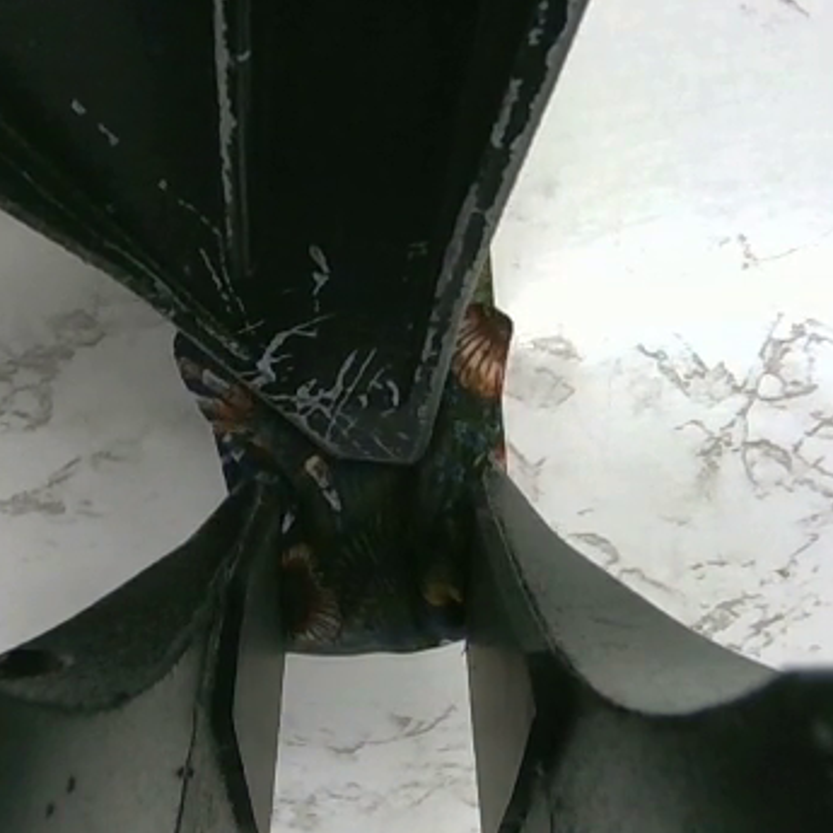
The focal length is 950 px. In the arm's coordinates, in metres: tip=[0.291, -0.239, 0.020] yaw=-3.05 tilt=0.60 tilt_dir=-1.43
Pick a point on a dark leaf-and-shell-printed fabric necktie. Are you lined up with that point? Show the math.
Dark leaf-and-shell-printed fabric necktie: pixel (377, 534)
Where the gripper would land, going straight down: (377, 482)
Offset right in the image: about 0.001 m
Offset up in the image: about 0.001 m
Image right, in the arm's axes = (cos(yaw), sin(yaw)) = (cos(-3.05), sin(-3.05)) = (-0.996, -0.091)
Image up, in the arm's axes = (-sin(yaw), cos(yaw)) = (0.091, -0.996)
Move = offset right * image right + offset up * image up = 0.001 * (-0.996, -0.091) + 0.001 * (0.091, -0.996) = (-0.001, -0.001) m
Goal = tip + move = (0.291, -0.239) + (-0.001, -0.001) = (0.290, -0.240) m
Length of the move = sqrt((-0.001)^2 + (-0.001)^2) = 0.001 m
Lined up (within 0.02 m)? 0.001 < 0.02, so yes
